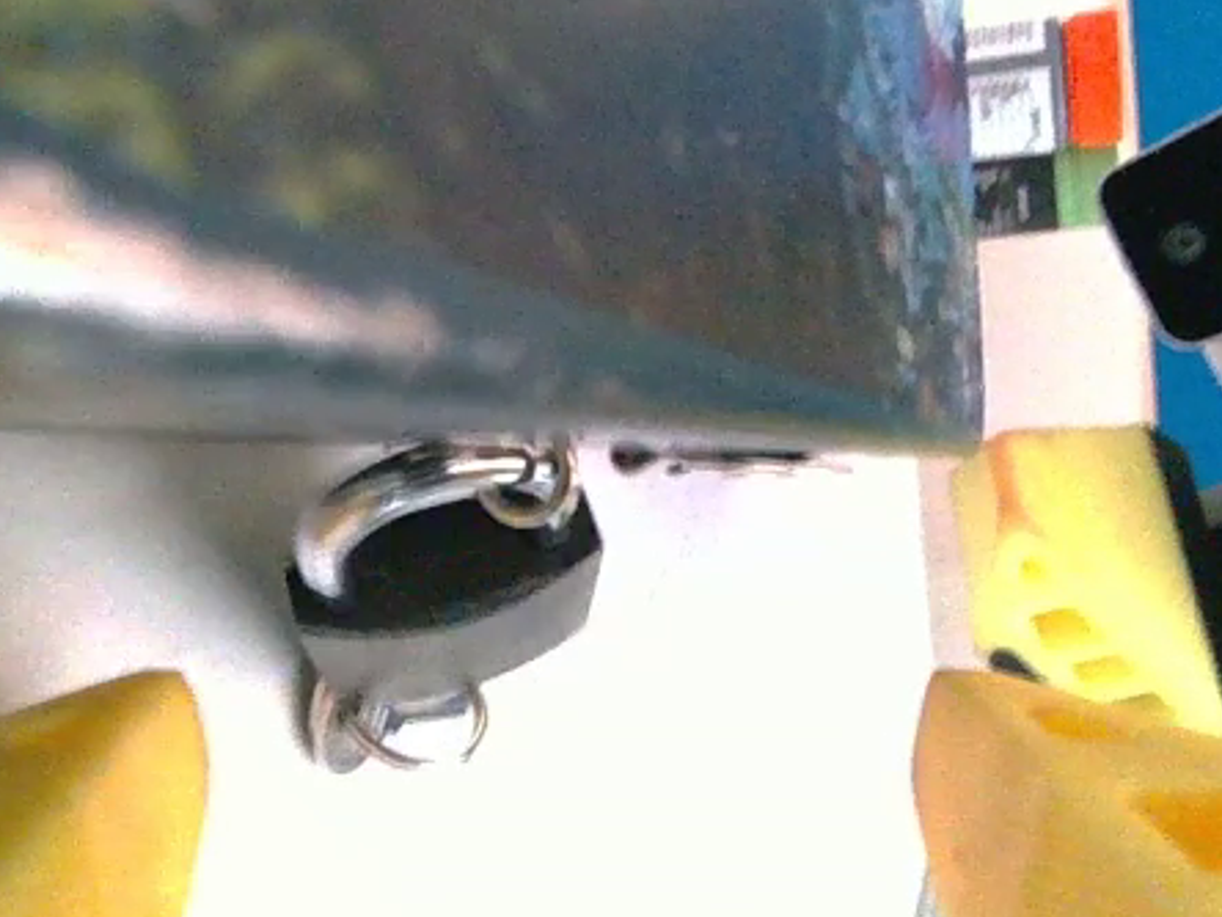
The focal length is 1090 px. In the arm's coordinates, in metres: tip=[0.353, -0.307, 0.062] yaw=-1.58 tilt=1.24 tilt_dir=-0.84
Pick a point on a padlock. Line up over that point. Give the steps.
Padlock: pixel (444, 565)
Where the gripper would land: (168, 701)
Offset right in the picture ~ 0.013 m
Offset up in the picture ~ 0.014 m
Picture right, in the arm's axes = (cos(yaw), sin(yaw)) = (cos(-1.58), sin(-1.58)) = (-0.009, -1.000)
Picture up, in the arm's axes = (-sin(yaw), cos(yaw)) = (1.000, -0.009)
Move = offset right * picture right + offset up * picture up = 0.013 * (-0.009, -1.000) + 0.014 * (1.000, -0.009) = (0.014, -0.013) m
New position = tip + move = (0.353, -0.307) + (0.014, -0.013) = (0.367, -0.320) m
Distance to move = sqrt(0.014**2 + (-0.013)**2) = 0.019 m
Lined up already (within 0.02 m)? 0.019 < 0.02, so yes
